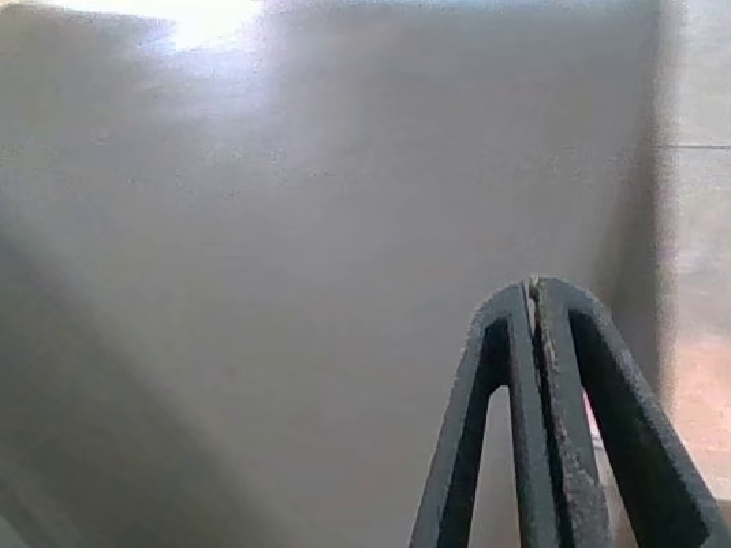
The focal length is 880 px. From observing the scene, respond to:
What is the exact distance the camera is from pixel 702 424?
88.5cm

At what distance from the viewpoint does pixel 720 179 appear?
3.791 ft

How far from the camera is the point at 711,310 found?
0.997m

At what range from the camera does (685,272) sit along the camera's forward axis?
1.051 metres

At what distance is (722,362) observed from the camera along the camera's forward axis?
0.938m

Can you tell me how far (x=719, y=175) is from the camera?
116.1 cm

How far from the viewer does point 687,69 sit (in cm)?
135.3
